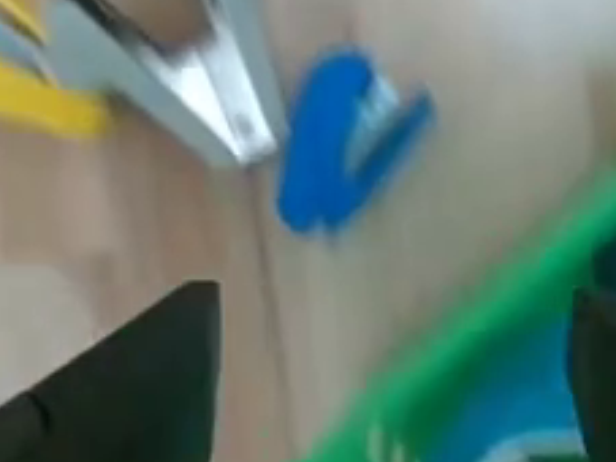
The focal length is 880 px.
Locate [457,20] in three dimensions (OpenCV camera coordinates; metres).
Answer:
(0.033, -0.046, 0.190)

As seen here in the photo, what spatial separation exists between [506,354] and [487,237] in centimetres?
3.6

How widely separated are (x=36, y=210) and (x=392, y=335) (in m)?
0.087

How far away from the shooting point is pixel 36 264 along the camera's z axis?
20.6 centimetres

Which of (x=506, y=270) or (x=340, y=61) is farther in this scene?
(x=506, y=270)

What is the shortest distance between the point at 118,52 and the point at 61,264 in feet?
0.187

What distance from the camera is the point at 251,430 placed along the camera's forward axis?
0.212m

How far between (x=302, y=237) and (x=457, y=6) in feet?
0.203

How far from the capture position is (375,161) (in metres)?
0.184

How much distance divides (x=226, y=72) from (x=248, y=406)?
79 mm

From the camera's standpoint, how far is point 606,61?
19.0cm

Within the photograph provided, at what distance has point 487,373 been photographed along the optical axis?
17.0 cm

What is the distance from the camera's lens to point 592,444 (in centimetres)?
9.8

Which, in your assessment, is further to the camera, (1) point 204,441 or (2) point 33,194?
(2) point 33,194

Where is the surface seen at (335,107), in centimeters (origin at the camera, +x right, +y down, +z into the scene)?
(0.6, -2.6, 18.0)

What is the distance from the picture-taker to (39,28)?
180mm

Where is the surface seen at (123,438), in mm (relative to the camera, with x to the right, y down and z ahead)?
(-14, 16, 71)

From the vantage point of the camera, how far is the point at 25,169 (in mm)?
202

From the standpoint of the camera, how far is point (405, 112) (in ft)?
0.604

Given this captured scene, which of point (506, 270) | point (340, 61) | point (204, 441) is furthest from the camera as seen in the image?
point (506, 270)

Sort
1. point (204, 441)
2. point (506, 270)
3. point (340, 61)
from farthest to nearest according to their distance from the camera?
point (506, 270) > point (340, 61) > point (204, 441)
